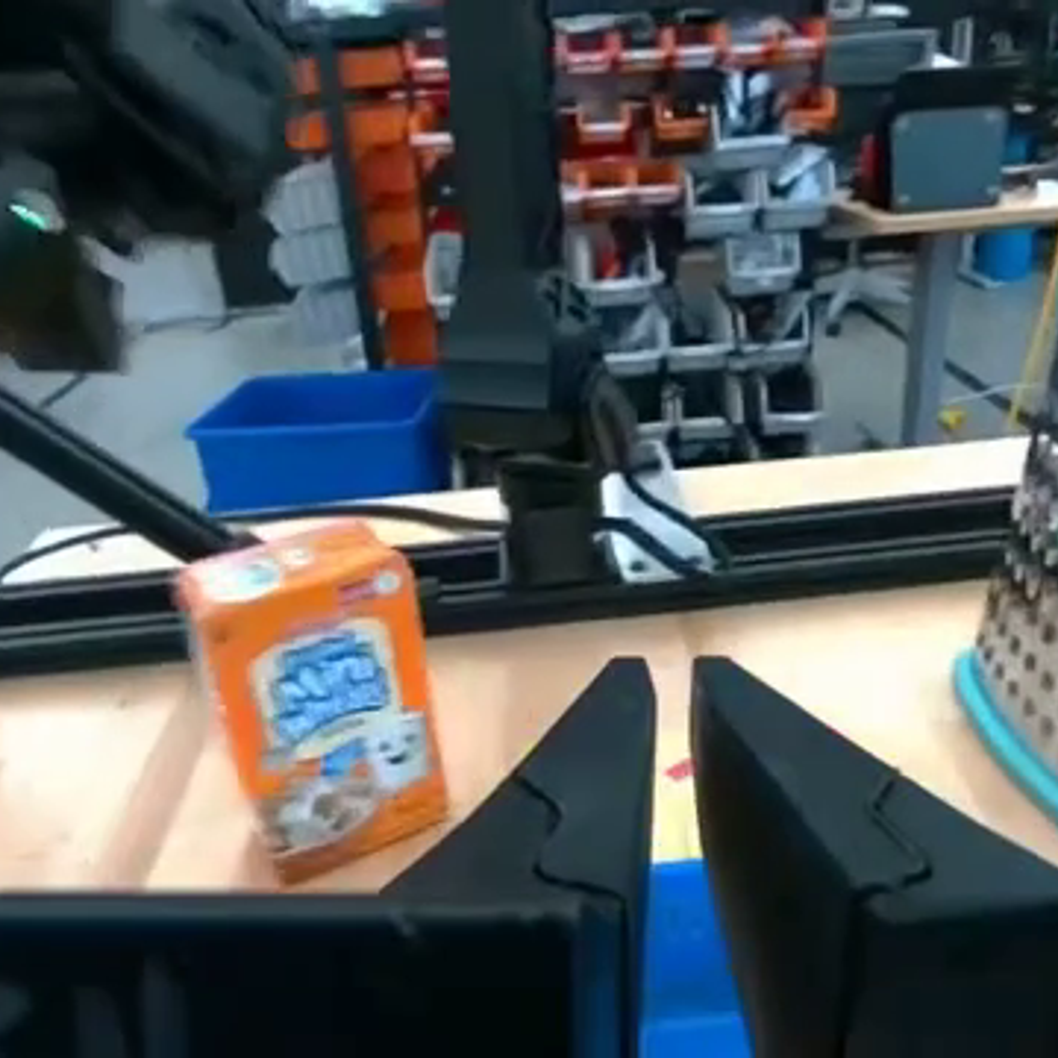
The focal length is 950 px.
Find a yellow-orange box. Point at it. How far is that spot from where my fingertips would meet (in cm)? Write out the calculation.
Where the fingertips would meet: at (664, 694), depth ~ 10.9 cm
Yellow-orange box: at (295, 603), depth ~ 32.4 cm
Forward = object depth - fingertip depth = 32.4 - 10.9 = 21.5 cm
Right of the fingertips ~ -10.5 cm
Down from the fingertips ~ 0.6 cm
Total distance = sqrt(forward**2 + right**2 + down**2) = sqrt(21.5**2 + (-10.5)**2 + 0.6**2) = 23.9 cm
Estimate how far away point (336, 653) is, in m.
0.337
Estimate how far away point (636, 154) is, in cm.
196.9
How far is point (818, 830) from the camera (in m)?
0.065
